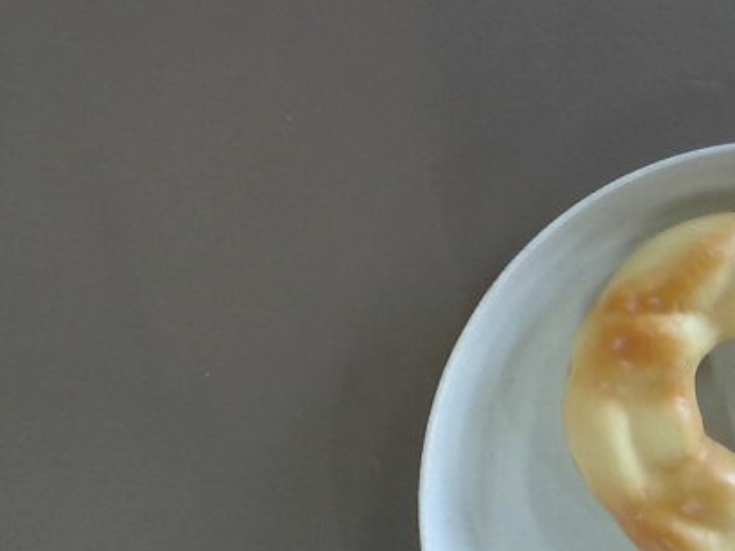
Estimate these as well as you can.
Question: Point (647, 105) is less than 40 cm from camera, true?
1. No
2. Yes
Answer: 2.

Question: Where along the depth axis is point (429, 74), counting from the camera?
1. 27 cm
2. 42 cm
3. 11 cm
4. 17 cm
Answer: 1.

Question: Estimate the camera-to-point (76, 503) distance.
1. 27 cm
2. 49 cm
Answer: 1.

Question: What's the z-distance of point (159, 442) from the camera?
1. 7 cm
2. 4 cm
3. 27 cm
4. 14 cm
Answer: 3.

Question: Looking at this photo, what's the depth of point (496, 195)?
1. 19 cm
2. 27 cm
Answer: 2.

